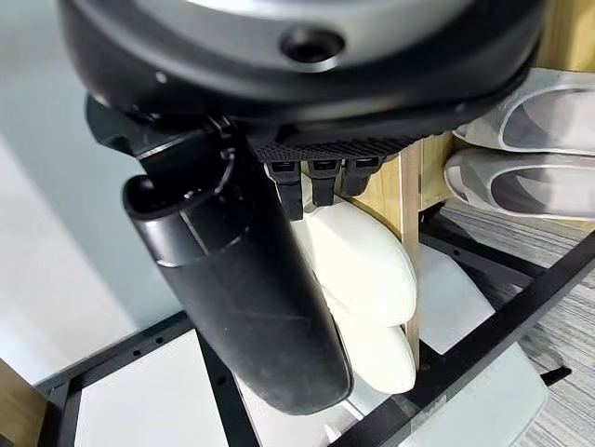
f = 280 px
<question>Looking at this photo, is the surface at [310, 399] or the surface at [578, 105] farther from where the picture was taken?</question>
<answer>the surface at [578, 105]</answer>
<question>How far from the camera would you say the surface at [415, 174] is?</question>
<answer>approx. 163 mm</answer>
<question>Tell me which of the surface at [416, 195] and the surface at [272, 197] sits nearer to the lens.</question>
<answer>the surface at [272, 197]</answer>
